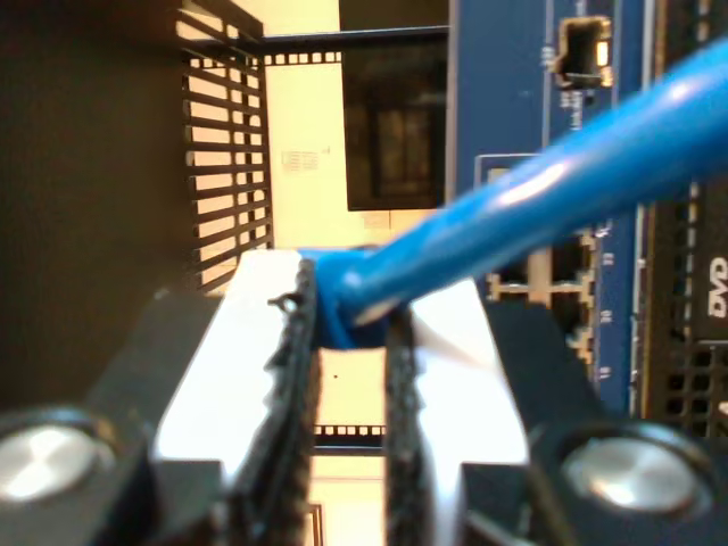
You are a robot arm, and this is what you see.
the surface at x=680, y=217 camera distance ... 161 mm
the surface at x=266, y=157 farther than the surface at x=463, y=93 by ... 397 mm
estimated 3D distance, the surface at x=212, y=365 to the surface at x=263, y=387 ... 7 mm
